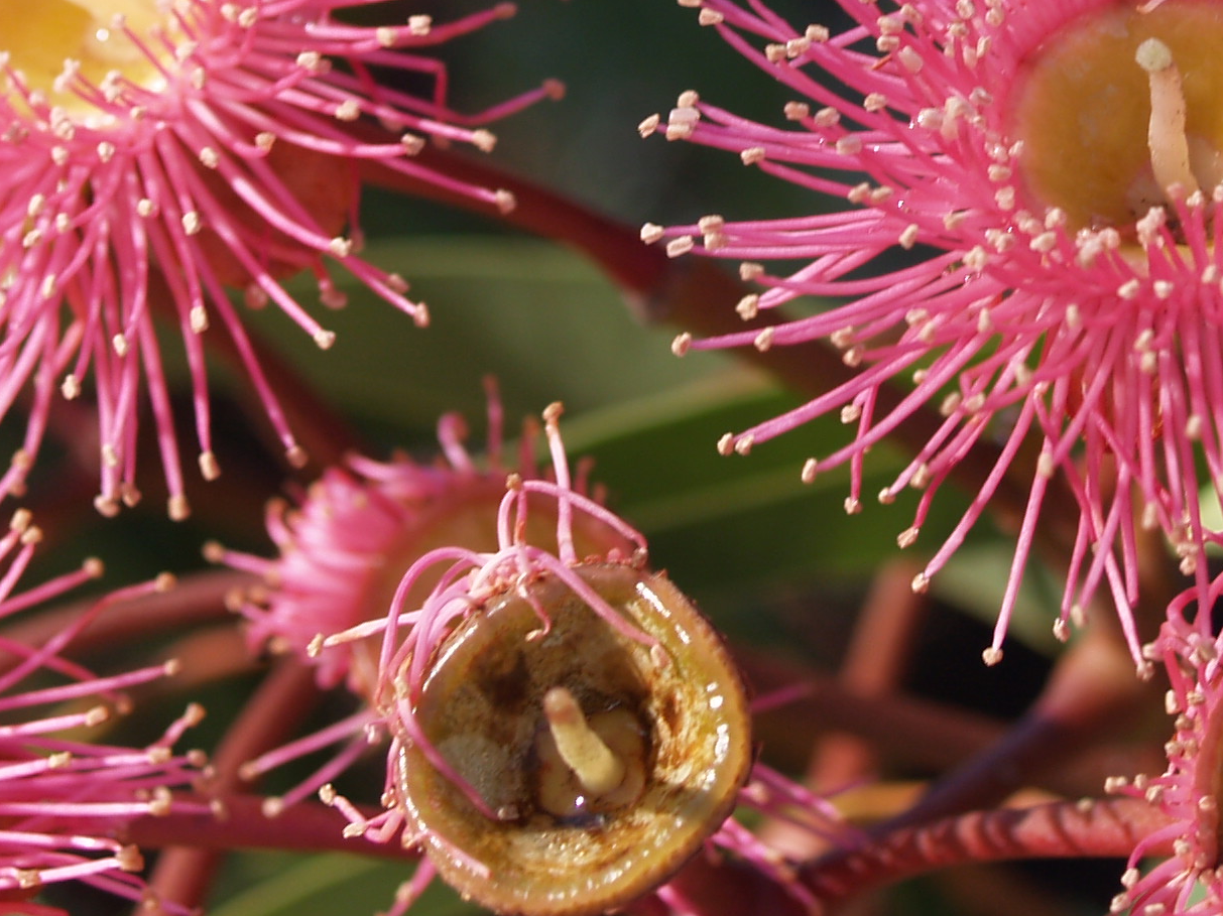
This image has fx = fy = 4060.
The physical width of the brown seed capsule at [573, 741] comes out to 1 cm.
